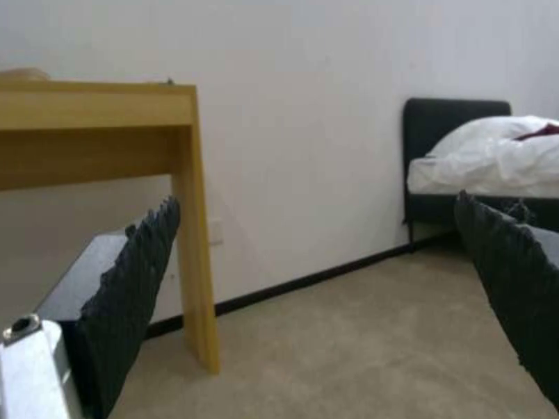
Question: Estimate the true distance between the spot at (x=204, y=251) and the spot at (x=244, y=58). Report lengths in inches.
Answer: 32.9 in.

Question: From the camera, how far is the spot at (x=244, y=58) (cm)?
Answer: 169.9 cm.

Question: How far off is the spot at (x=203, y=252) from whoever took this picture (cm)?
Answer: 121.5 cm.

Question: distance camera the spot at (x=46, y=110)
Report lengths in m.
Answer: 1.032 m.

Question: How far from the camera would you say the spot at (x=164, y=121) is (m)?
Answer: 1.183 m.

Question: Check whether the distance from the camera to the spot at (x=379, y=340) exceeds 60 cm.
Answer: Yes.

